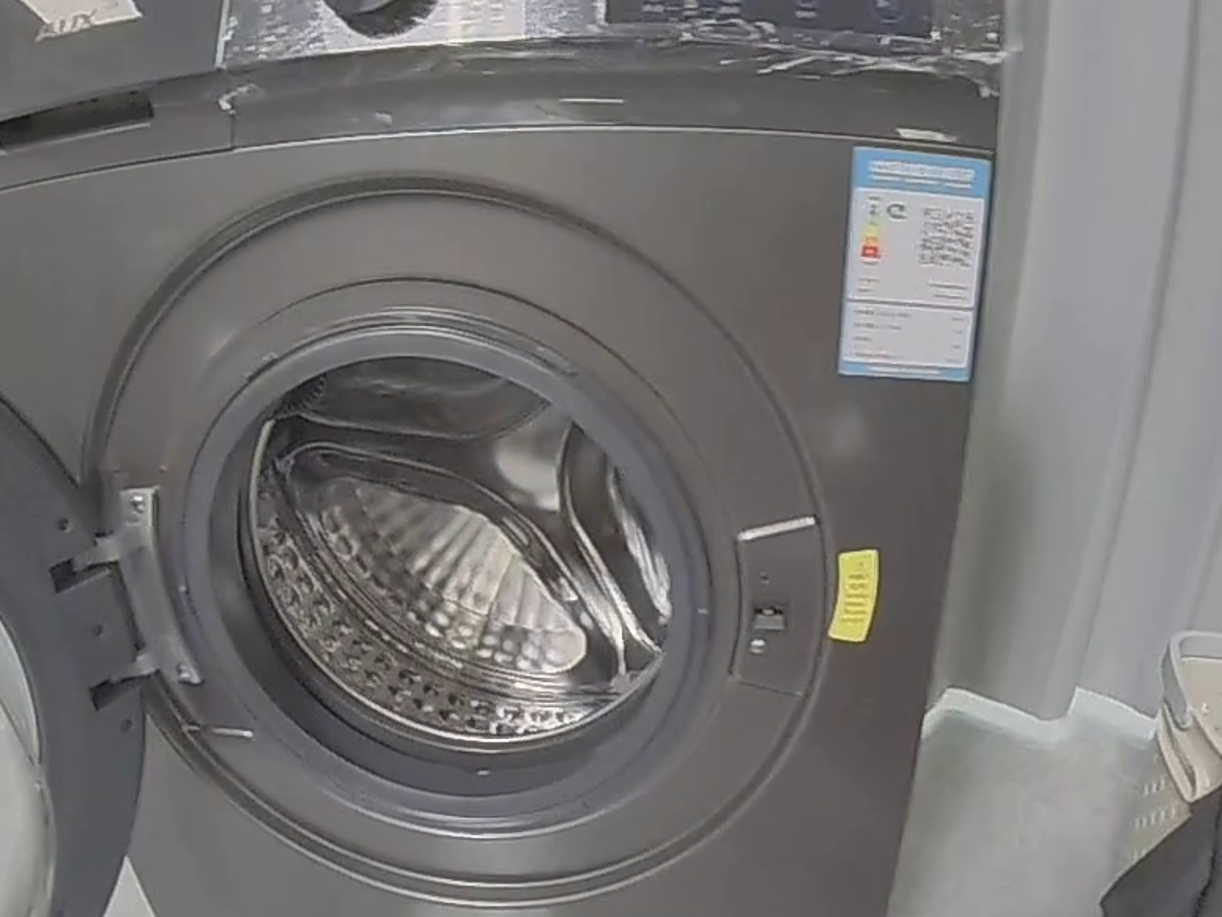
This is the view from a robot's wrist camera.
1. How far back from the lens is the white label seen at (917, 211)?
37.0 cm.
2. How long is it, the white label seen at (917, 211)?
11.1 cm.
